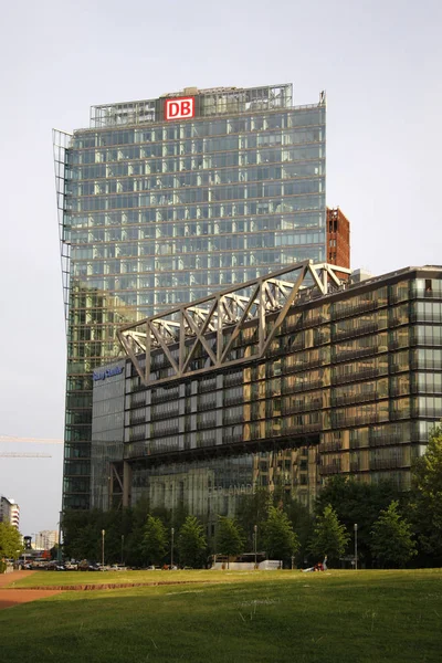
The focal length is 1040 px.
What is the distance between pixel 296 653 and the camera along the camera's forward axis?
121ft

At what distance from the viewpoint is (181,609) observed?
160 feet

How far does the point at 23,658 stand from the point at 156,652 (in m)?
4.81

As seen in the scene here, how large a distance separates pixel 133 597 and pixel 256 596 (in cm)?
1093

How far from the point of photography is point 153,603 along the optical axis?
176 feet

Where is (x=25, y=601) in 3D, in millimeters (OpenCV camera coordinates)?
(-13113, 18165, 69875)

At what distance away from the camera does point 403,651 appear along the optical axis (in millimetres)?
36469

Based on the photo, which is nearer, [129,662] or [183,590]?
[129,662]

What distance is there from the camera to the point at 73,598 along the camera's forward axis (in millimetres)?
68250

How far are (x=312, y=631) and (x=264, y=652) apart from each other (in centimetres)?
370

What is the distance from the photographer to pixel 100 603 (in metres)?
57.7

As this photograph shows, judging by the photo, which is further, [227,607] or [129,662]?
[227,607]

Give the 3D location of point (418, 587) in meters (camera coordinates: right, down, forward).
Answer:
(10.28, 13.33, 54.16)

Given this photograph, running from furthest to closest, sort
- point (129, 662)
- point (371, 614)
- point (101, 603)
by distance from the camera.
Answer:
point (101, 603) > point (371, 614) > point (129, 662)

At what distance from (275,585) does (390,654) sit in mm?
30621

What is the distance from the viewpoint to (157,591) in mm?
68500

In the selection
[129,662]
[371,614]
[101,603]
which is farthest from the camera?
[101,603]

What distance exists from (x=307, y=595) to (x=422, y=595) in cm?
591

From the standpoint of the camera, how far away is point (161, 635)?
131 ft

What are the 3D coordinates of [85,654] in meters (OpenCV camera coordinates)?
(-4.84, 11.55, 37.12)

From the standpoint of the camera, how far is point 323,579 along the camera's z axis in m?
71.9

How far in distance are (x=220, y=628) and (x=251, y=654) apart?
524cm

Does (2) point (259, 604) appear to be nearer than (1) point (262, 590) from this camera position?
Yes
